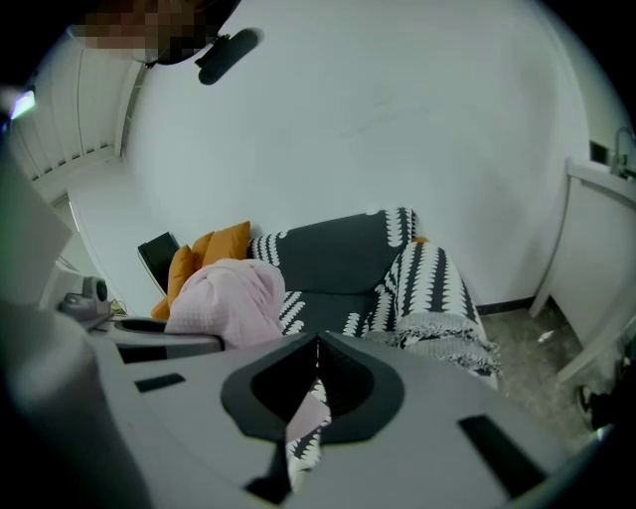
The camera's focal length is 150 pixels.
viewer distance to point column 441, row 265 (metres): 0.299
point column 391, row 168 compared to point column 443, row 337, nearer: point column 443, row 337
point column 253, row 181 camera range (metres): 0.633
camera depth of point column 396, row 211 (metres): 0.461
